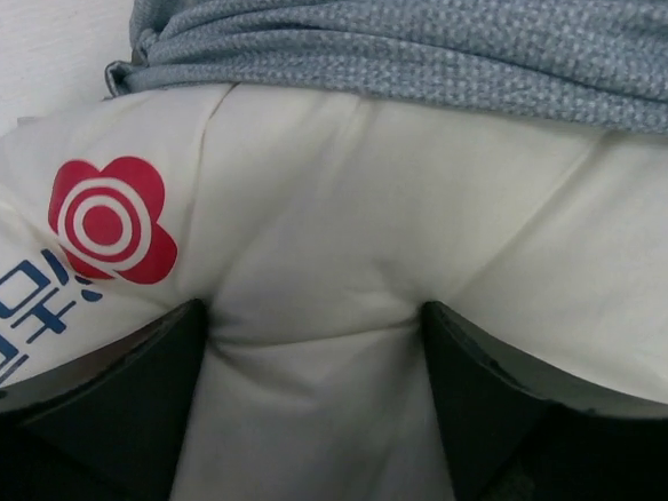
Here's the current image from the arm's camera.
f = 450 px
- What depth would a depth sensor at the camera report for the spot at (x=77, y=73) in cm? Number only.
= 25.5
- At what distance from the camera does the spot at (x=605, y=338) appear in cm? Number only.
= 12.9
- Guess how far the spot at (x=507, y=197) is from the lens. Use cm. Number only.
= 13.4
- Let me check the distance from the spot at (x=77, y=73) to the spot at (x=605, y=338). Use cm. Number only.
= 28.7
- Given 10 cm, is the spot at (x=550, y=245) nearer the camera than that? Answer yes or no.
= no
